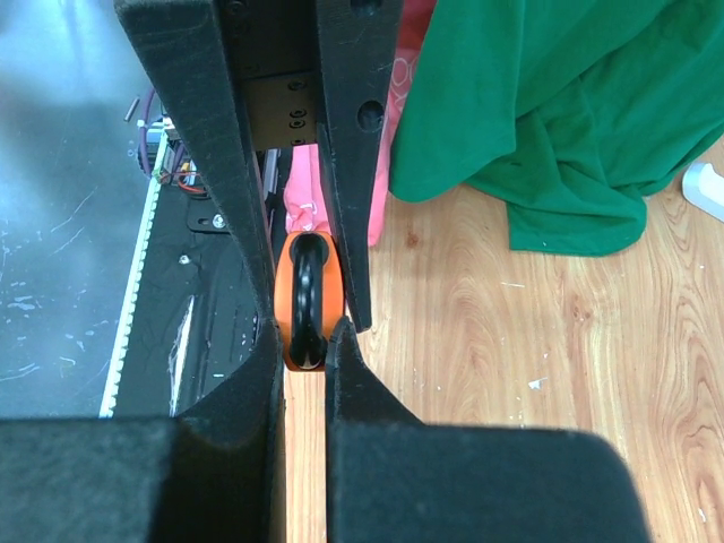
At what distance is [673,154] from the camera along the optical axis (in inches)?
18.55

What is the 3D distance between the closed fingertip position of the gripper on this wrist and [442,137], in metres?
0.218

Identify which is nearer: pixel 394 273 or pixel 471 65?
pixel 471 65

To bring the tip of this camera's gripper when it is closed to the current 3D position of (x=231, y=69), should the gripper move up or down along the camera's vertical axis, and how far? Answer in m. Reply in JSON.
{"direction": "up", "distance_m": 0.070}

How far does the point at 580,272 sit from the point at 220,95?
0.438m

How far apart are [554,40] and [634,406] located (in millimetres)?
316

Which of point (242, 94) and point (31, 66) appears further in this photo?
point (31, 66)

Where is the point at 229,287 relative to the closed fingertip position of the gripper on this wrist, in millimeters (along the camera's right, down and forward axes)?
(-113, -3, 312)

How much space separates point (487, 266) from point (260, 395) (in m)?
0.417

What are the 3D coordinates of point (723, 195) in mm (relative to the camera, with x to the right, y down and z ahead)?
(352, -75, 491)

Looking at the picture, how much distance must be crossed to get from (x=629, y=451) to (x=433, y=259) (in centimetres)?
23.5

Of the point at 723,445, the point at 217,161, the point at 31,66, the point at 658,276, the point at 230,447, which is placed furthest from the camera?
the point at 31,66

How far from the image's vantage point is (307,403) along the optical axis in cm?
9.7

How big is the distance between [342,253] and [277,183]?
357mm

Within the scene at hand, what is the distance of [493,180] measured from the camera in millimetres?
496

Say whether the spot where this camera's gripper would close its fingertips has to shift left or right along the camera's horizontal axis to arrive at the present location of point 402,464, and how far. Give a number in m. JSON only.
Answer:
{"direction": "right", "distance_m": 0.017}

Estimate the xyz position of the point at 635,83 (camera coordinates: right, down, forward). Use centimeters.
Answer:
(26.0, -18.0, 47.5)

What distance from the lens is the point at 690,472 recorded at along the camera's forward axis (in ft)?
1.384

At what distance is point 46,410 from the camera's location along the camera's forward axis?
16.34 inches

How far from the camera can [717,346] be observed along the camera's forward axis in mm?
459

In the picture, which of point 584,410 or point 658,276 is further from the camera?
point 658,276

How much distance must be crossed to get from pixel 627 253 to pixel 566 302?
8.3 cm

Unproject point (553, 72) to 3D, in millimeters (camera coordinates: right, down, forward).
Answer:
(164, -171, 425)

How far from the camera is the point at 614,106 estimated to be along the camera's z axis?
49.1cm

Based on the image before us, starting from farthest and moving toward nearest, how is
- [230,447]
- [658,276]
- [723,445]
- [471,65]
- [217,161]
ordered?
1. [658,276]
2. [723,445]
3. [471,65]
4. [217,161]
5. [230,447]

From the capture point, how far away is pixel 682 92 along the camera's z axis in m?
0.461

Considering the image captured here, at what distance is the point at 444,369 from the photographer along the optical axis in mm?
444
